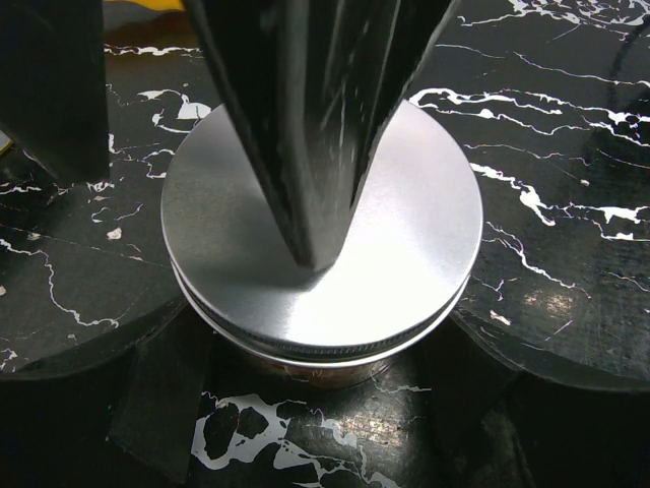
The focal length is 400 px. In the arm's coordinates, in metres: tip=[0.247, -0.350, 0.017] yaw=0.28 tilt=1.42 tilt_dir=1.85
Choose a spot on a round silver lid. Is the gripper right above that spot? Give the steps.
Round silver lid: pixel (396, 280)
Going straight down, the gripper lands at: (322, 308)
Gap right in the image: about 0.019 m
Gap up in the image: about -0.021 m (as if seen from straight overhead; perspective puts the point's pixel above the landing spot)
Image right, in the arm's axes = (cos(yaw), sin(yaw)) = (cos(0.28), sin(0.28)) = (0.961, 0.276)
Image up, in the arm's axes = (-sin(yaw), cos(yaw)) = (-0.276, 0.961)
Move = gap right * image right + gap up * image up = 0.019 * (0.961, 0.276) + (-0.021) * (-0.276, 0.961) = (0.024, -0.015) m
New position = tip + move = (0.247, -0.350) + (0.024, -0.015) = (0.271, -0.365) m
Length of the move = sqrt(0.024^2 + (-0.015)^2) = 0.028 m
Lined up (within 0.02 m)? 0.028 >= 0.02, so no
